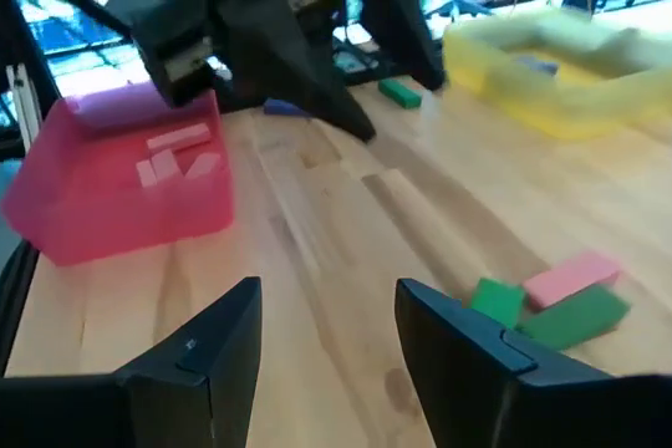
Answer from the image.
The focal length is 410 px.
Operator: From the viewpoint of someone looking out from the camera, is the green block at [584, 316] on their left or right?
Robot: Right.
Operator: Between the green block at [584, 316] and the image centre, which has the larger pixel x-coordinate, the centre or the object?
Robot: The object.
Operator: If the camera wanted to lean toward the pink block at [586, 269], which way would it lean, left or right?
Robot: Right.
